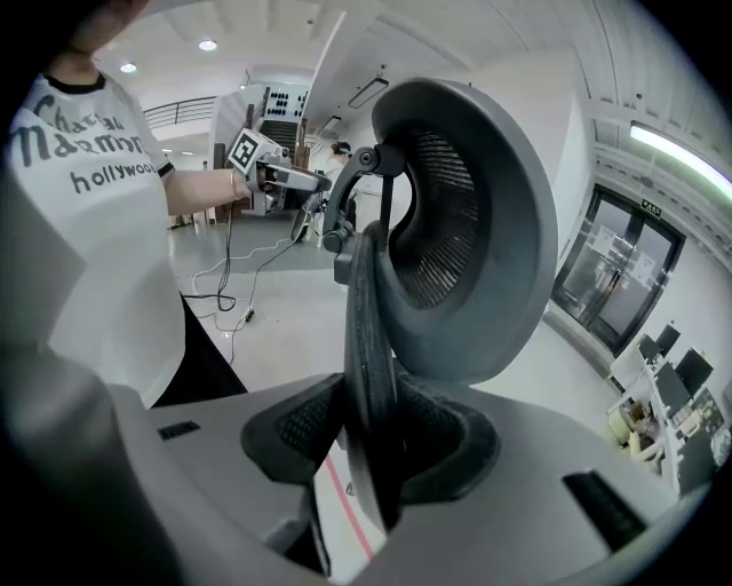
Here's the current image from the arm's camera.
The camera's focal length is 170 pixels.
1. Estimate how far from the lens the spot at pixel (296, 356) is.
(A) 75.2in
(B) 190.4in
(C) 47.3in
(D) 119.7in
(C) 47.3in
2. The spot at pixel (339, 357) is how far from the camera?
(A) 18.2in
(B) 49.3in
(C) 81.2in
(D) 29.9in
(B) 49.3in
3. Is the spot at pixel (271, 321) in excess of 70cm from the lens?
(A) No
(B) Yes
(B) Yes
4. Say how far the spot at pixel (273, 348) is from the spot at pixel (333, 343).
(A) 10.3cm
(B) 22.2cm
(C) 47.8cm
(C) 47.8cm
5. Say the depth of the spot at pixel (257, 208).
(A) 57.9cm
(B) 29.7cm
(B) 29.7cm
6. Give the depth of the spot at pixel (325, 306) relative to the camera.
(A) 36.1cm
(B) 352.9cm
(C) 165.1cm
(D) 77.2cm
(C) 165.1cm
